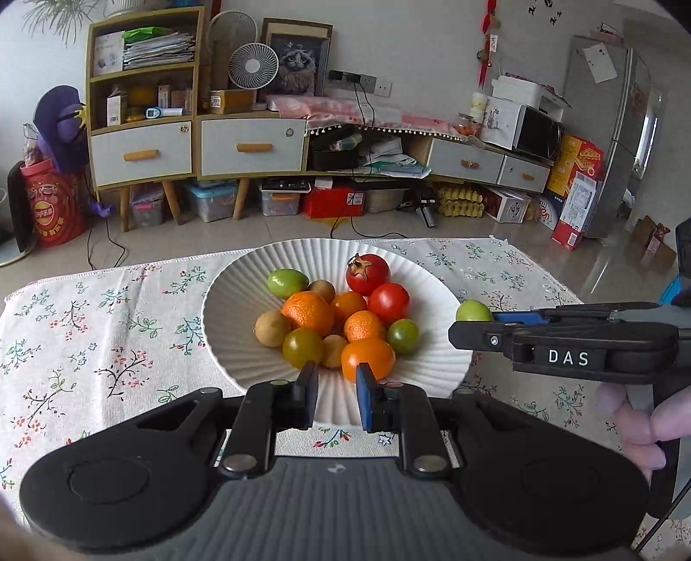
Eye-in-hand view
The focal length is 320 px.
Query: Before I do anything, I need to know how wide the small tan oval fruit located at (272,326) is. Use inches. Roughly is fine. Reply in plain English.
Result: It's about 1 inch across.
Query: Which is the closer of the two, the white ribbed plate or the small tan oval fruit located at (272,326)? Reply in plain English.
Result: That would be the small tan oval fruit.
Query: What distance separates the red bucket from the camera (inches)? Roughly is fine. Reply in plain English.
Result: The camera is 34 inches from the red bucket.
